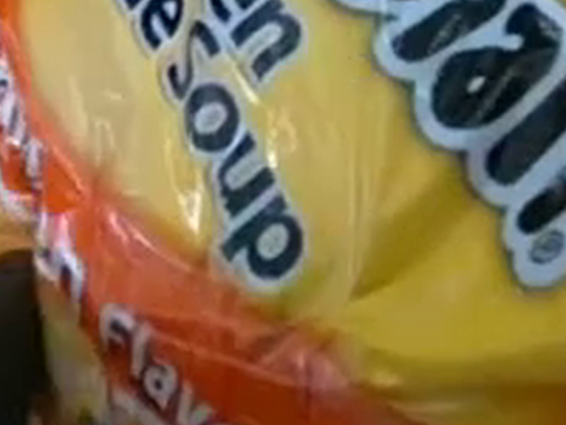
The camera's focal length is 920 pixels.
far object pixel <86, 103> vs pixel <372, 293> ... Pixel <86, 103>
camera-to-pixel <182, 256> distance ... 3 inches
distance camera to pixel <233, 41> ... 3 inches
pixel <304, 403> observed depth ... 3 inches
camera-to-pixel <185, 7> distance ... 3 inches
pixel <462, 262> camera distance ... 3 inches
